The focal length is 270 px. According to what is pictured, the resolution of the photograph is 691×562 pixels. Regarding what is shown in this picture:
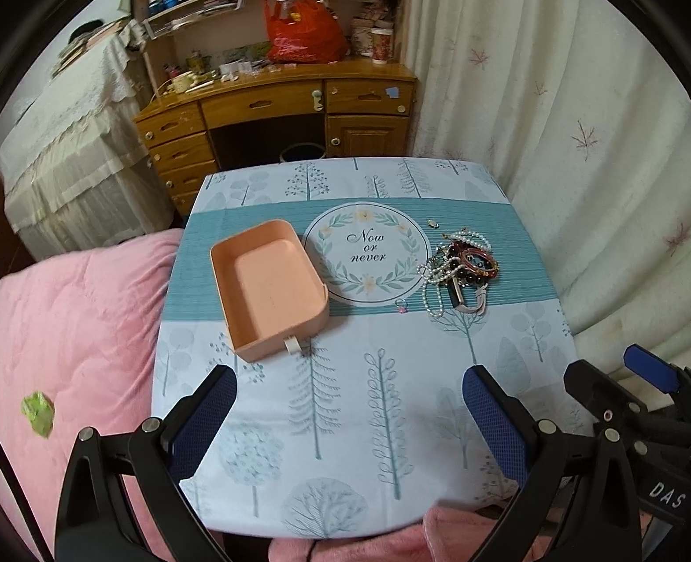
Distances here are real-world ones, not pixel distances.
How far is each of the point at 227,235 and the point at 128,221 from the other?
46.71 inches

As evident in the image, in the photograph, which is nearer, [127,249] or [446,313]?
[446,313]

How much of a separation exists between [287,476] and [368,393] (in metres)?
0.144

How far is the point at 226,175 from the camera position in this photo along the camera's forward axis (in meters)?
0.536

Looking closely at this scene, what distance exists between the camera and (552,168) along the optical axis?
348mm

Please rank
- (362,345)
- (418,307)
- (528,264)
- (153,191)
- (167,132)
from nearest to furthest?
(362,345) → (418,307) → (528,264) → (167,132) → (153,191)

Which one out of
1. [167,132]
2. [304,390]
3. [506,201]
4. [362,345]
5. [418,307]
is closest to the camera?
[304,390]

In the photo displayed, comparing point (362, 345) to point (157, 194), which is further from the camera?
point (157, 194)

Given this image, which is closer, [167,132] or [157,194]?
[167,132]

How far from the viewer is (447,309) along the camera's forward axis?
0.366 metres

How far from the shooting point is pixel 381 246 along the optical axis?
0.424 m

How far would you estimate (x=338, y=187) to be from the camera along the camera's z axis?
500 mm

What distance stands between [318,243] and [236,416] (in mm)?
281

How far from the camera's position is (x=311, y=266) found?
353mm

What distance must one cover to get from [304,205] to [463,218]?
29.4cm

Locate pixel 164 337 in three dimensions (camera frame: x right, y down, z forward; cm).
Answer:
(-27.5, 8.4, 33.9)

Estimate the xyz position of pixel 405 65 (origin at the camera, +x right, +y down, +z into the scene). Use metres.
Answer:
(0.257, -0.936, 0.876)

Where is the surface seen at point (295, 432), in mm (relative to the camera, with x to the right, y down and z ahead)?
(-59, 178, 281)

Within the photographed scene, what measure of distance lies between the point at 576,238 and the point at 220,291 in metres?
0.575

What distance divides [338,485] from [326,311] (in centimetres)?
21.4

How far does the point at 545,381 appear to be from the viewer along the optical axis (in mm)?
302

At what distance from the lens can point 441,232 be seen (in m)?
0.441

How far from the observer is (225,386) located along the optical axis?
0.096 meters
